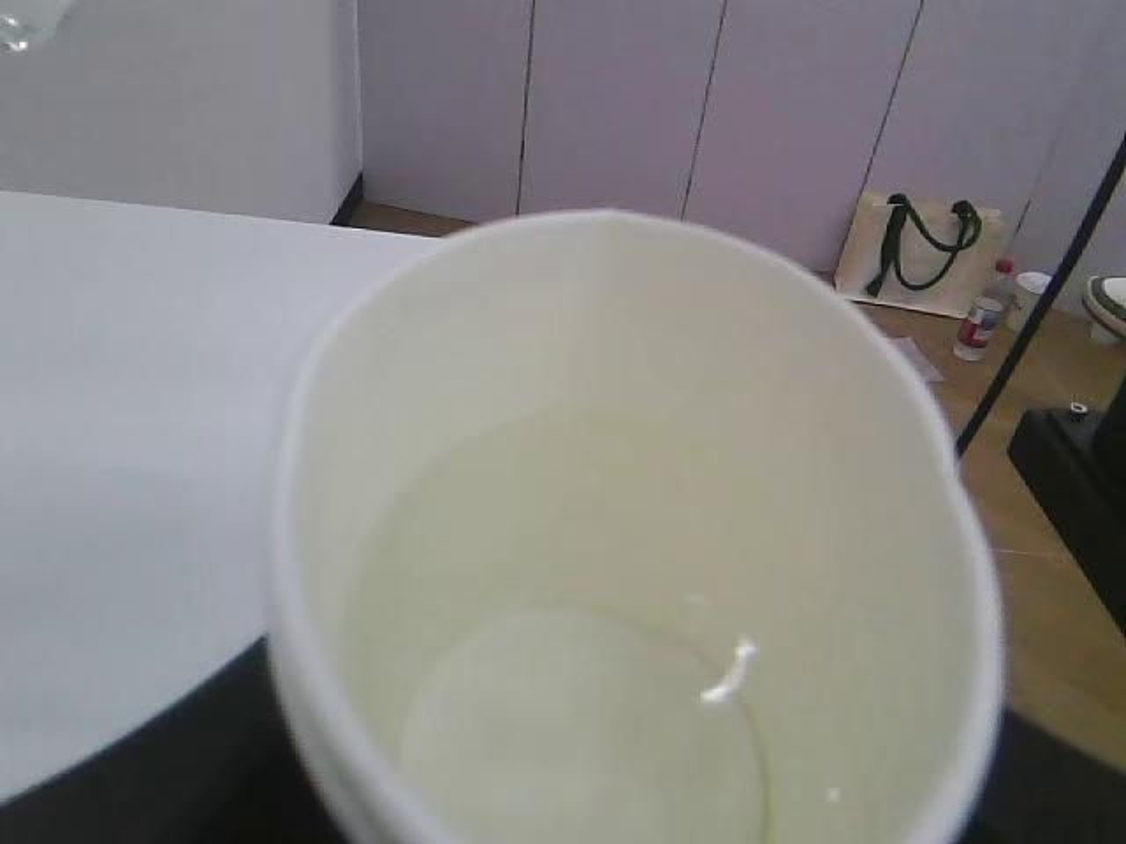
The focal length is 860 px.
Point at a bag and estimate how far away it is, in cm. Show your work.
Pixel: (924, 255)
Edges: (846, 239), (993, 264)
Size in the image = sqrt((993 - 846)^2 + (264 - 239)^2) = 149 px
True size: about 36.8 cm
Distance from the camera = focal length * true size / size in the image = 860 * 36.8 / 149 = 212.4 cm
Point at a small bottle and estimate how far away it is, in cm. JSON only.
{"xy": [991, 303], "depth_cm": 212.4}
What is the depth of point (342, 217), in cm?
192.9
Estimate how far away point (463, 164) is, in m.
2.04
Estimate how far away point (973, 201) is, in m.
2.09
